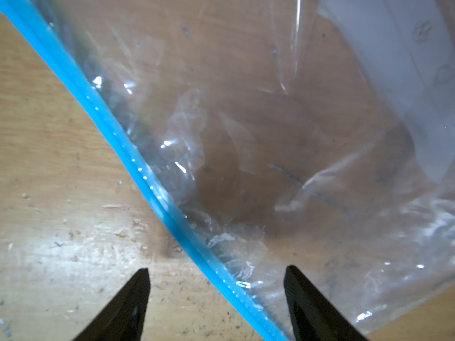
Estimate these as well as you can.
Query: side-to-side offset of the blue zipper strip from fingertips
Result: Left 8.0 centimeters
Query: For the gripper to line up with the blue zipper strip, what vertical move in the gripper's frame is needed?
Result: Up 10.7 centimeters
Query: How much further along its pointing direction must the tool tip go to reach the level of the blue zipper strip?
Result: Roughly 3.4 centimeters
